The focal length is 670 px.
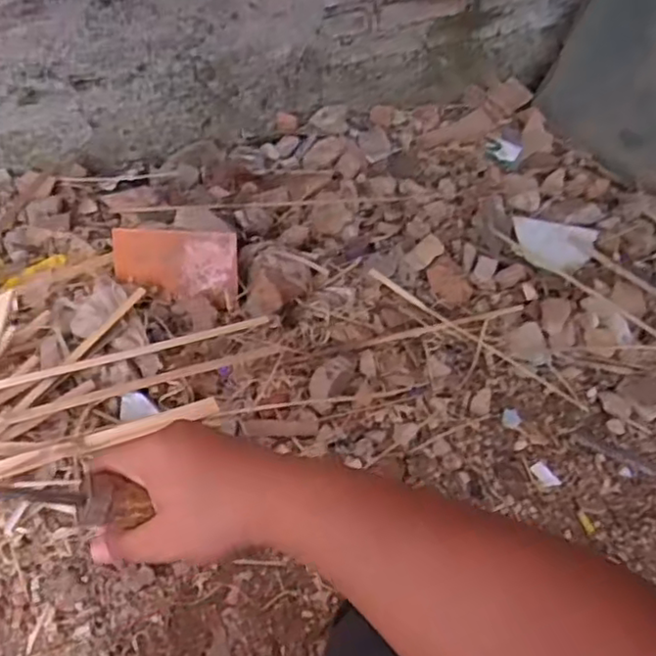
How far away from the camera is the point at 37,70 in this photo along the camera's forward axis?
1198 mm

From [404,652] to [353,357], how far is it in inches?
28.56

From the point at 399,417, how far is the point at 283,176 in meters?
0.642

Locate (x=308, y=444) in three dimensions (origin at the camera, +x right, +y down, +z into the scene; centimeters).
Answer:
(-2.8, 16.9, 97.5)

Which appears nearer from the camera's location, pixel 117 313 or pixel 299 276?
pixel 117 313

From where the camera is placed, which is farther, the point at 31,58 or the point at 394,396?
the point at 31,58

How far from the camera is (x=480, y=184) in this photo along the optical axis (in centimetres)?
140.6

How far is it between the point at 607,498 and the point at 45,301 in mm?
905

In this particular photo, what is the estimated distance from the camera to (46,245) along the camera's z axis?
46.18 inches

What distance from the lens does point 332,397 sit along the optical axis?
100.5 cm

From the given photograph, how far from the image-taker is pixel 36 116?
1.248 metres

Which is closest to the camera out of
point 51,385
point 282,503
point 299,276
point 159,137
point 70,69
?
point 282,503

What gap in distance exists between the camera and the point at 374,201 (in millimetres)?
1343

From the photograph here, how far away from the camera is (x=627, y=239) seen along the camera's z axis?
1.338 metres

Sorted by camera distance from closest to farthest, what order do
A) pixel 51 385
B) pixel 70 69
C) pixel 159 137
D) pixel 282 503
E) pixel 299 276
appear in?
1. pixel 282 503
2. pixel 51 385
3. pixel 299 276
4. pixel 70 69
5. pixel 159 137

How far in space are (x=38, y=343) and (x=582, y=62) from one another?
136.8cm

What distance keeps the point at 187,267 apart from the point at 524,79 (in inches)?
41.30

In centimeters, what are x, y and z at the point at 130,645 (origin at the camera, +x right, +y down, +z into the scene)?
(-23.3, 37.5, 79.1)

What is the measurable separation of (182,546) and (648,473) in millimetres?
810

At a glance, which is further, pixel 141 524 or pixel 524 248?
pixel 524 248

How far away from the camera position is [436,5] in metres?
1.461

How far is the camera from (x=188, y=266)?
106.4cm

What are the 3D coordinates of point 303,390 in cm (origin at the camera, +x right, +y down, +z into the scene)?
(-3.7, 9.3, 100.2)
